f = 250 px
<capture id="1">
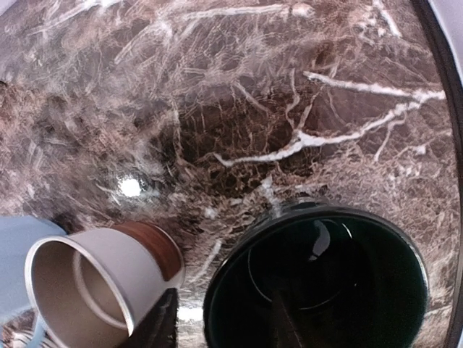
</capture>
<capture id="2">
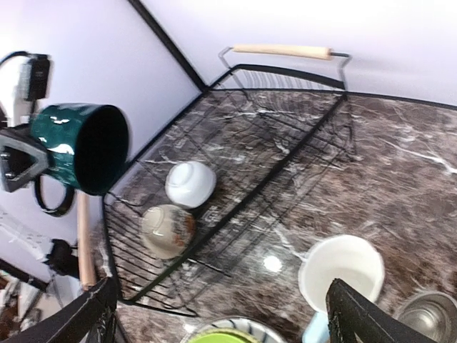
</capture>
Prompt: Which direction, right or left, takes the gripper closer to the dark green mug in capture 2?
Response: left

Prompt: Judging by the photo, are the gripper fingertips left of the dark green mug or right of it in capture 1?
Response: left

